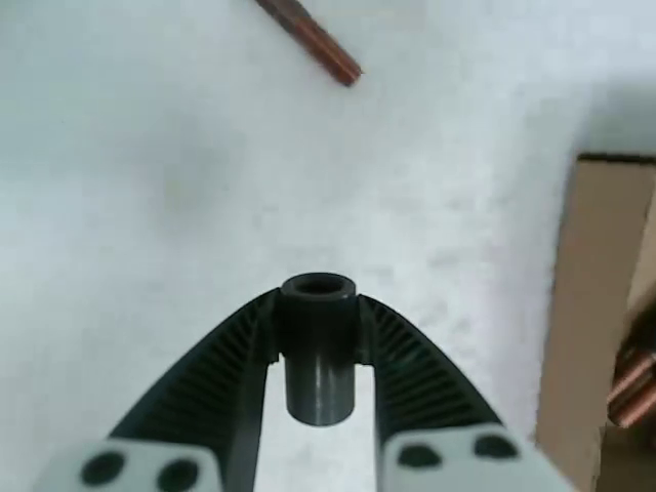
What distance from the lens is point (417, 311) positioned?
18.9cm

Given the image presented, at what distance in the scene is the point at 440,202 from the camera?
0.18 meters

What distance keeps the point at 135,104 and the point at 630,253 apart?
181 millimetres

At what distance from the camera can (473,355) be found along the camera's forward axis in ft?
0.65

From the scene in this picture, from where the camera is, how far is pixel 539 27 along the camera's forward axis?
17.1 cm

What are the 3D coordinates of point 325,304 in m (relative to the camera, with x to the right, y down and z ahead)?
(-0.003, 0.015, 0.118)

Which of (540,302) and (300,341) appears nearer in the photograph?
(300,341)

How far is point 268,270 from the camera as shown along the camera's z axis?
0.574 ft

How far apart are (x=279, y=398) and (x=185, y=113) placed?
117mm

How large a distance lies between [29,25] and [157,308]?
10.1 centimetres

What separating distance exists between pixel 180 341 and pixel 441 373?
112 mm

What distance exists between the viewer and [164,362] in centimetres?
17.7

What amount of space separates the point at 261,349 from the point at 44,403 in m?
0.11

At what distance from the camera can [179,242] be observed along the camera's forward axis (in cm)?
16.8

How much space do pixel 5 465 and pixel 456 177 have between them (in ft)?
0.68

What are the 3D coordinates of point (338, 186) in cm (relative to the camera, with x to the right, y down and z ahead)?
(0.1, -2.3, 17.2)

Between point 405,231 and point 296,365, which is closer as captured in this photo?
point 296,365

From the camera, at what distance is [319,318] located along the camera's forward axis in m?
0.12

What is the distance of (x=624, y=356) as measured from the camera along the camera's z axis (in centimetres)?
22.3

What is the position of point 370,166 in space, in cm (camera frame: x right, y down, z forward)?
(1.3, -3.0, 17.3)

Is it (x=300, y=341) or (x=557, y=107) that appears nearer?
(x=300, y=341)
